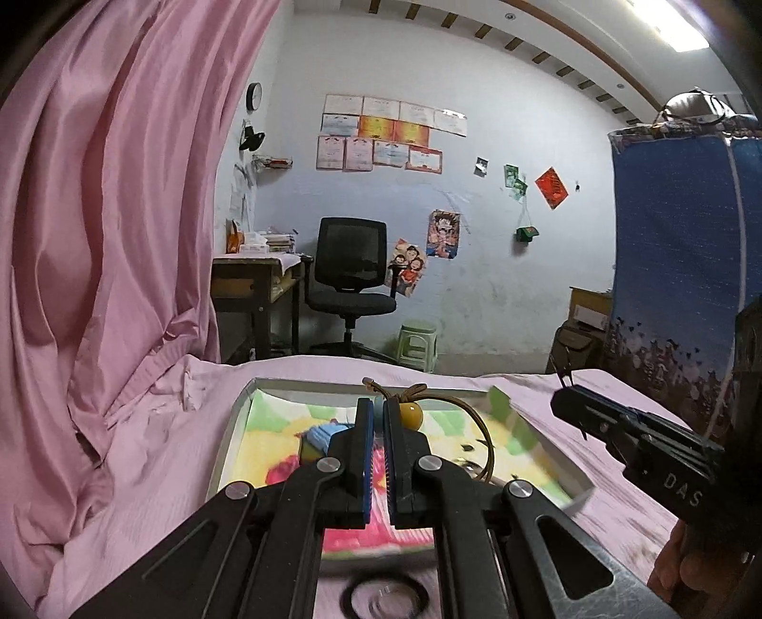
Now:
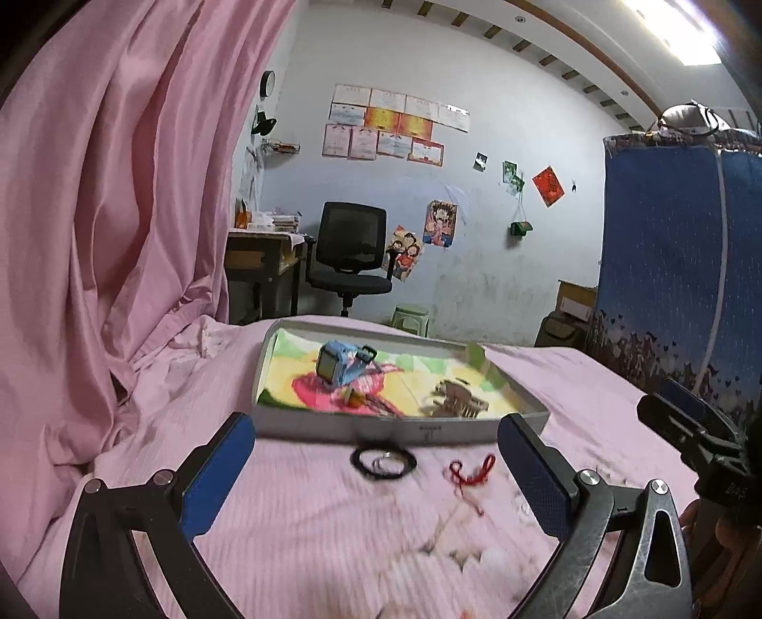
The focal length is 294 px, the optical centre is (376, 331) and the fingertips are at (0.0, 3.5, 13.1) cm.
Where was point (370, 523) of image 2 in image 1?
out of view
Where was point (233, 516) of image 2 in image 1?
out of view
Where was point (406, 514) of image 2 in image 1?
out of view
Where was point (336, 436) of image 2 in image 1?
[323, 569]
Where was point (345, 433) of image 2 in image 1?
[335, 566]
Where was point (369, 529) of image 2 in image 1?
out of view
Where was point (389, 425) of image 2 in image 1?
[392, 558]
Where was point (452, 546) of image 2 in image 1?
out of view
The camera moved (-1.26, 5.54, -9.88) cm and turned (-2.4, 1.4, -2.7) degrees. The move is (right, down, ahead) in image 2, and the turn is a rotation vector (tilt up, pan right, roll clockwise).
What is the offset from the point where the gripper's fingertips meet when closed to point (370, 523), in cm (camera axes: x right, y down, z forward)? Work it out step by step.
Match in image 1: out of view, so can't triangulate
Depth ≈ 15.6 cm
Right of the camera ≈ -0.3 cm
Down from the camera ≈ 12.0 cm
From the fingertips = (right, down, depth) - fingertips = (-0.3, 12.0, 15.6) - (0.0, 3.5, 13.1) = (-0.3, 8.5, 2.5) cm
Would closing now pinch that exact spot? no
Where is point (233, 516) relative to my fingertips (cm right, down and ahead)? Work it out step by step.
Match in image 1: out of view, so can't triangulate
Depth ≈ 13.9 cm
Right of the camera ≈ -8.8 cm
Down from the camera ≈ 11.4 cm
From the fingertips = (right, down, depth) - fingertips = (-8.8, 11.4, 13.9) - (0.0, 3.5, 13.1) = (-8.8, 7.9, 0.8) cm
Would closing now pinch that exact spot? no
